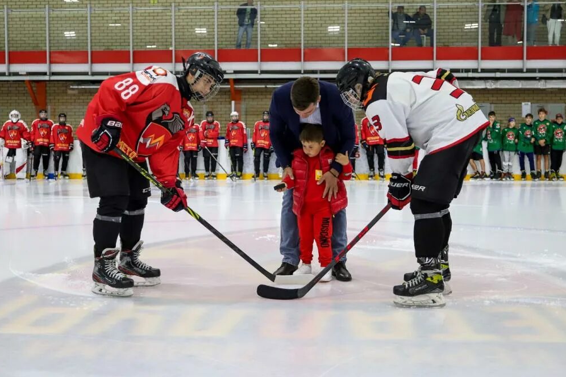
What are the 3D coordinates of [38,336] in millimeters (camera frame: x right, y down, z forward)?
(-845, 513, 2148)

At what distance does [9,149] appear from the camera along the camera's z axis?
13632mm

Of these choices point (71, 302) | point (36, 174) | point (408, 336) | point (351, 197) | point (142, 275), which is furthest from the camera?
point (36, 174)

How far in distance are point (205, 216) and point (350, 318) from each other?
11.8 ft

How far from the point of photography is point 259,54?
14324 millimetres

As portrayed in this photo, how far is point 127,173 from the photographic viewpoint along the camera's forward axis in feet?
9.76

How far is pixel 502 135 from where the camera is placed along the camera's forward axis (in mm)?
13709

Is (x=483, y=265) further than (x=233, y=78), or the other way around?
(x=233, y=78)

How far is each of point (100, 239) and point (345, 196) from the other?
1.31m

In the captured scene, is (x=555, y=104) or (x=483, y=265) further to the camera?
(x=555, y=104)

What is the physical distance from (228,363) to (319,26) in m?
13.1

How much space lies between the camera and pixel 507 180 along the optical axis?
13.0m

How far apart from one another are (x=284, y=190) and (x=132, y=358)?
1.67 m

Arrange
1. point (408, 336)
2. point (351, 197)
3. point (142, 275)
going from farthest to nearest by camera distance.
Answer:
point (351, 197) → point (142, 275) → point (408, 336)

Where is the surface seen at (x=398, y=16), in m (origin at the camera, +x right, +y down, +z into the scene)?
(2.62, -3.90, 14.10)

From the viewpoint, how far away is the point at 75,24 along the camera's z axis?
14.6m

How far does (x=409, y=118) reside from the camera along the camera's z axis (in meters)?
2.77

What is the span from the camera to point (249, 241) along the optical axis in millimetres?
4457

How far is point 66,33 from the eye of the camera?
575 inches

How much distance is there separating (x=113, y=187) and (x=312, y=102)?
1.02 meters

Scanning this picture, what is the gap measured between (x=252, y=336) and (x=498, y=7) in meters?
13.3

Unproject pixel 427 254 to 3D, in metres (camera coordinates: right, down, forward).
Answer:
(0.63, 0.29, 2.76)

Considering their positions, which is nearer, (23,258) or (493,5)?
(23,258)
